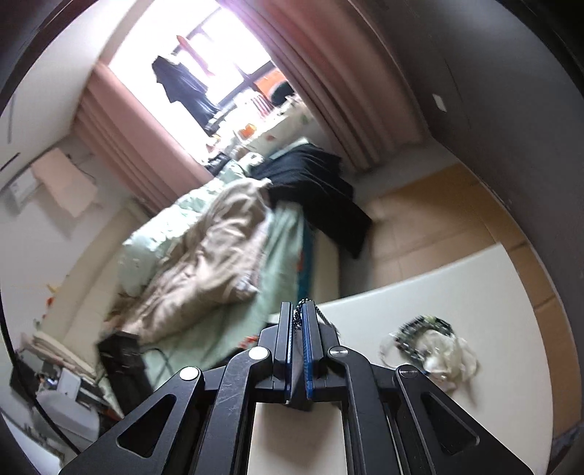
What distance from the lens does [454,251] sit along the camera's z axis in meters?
0.713

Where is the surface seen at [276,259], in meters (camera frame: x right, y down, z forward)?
(-0.051, 0.022, 0.604)

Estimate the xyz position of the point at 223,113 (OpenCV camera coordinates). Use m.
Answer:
(-0.580, -1.122, 1.518)

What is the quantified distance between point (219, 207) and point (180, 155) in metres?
1.210

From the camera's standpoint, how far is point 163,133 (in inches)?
57.78

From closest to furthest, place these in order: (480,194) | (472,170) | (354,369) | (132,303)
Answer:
(354,369) → (480,194) → (472,170) → (132,303)

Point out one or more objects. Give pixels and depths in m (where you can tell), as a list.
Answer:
- thin silver chain necklace (321, 314)
- white table (475, 292): 0.222 m

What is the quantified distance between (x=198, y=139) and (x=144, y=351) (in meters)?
2.217

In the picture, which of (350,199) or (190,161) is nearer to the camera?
(350,199)

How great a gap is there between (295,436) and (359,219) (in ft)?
3.181

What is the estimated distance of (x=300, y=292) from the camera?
630mm

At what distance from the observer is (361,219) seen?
106.7 centimetres

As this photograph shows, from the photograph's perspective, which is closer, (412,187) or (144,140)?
(412,187)

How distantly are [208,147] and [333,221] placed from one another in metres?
2.121

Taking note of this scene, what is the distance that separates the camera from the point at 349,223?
3.314 feet

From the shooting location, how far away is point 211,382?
6.7cm

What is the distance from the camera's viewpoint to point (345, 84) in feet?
3.604

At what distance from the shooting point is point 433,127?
43.70 inches
